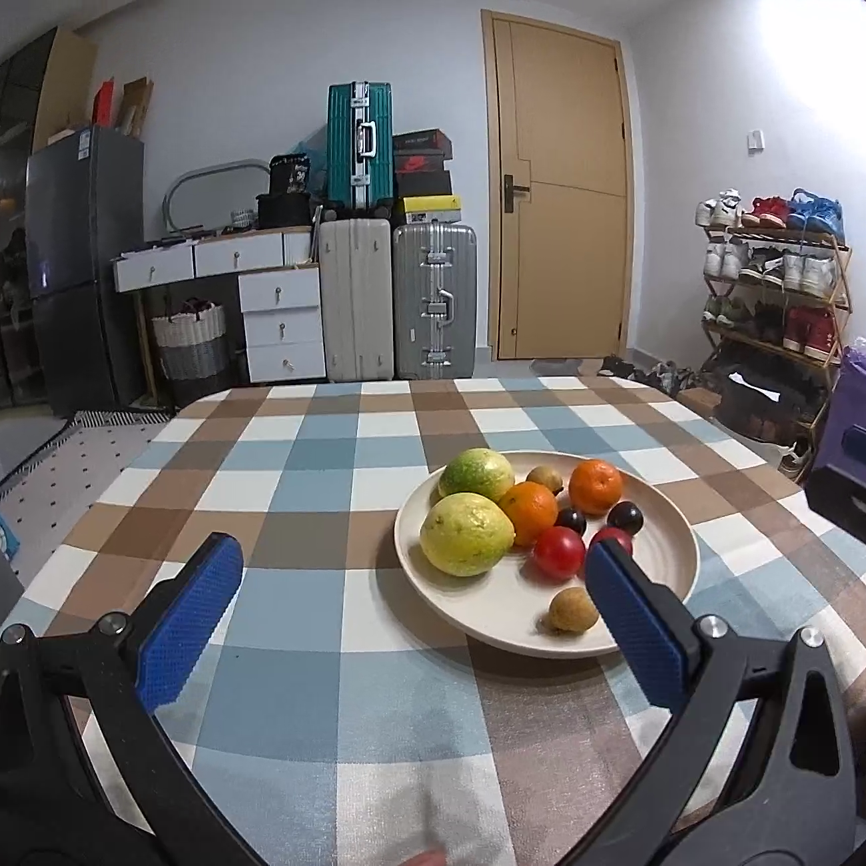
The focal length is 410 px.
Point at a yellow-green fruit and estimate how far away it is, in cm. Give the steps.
Location: (465, 533)
Opposite edges: (434, 565), (495, 504)
Span in pixels = sqrt((495 - 434)**2 + (565 - 504)**2) = 86 px
Physical span ~ 4.8 cm
Depth = focal length * physical span / span in pixels = 410 * 4.8 / 86 = 22.9 cm
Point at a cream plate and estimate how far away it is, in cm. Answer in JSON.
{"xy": [499, 605], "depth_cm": 20.8}
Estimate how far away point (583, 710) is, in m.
0.14
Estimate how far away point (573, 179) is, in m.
1.94
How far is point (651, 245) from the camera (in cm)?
202.3
